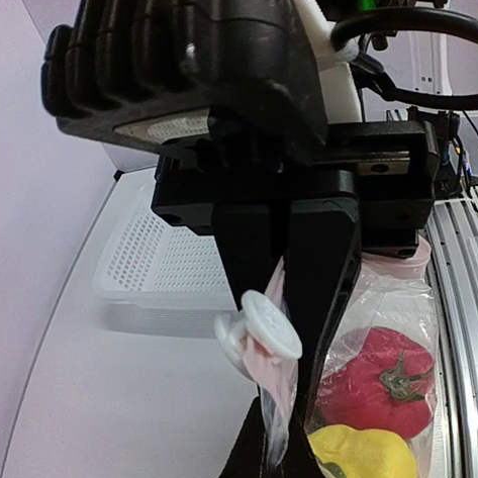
the yellow pepper horizontal offset from tool tip:
4.1cm right.
the yellow pepper forward offset from the jaw tips along the gripper's axis:
2.2cm.
vertical aim offset for the yellow pepper, gripper frame:
7.5cm down.
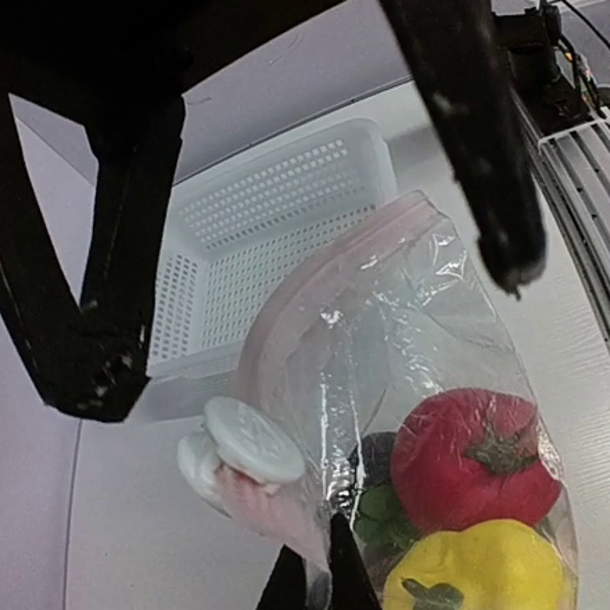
the yellow pepper horizontal offset from tool tip:
5.9cm right.
the yellow pepper forward offset from the jaw tips along the gripper's axis:
2.0cm.
vertical aim offset for the yellow pepper, gripper frame:
6.2cm down.
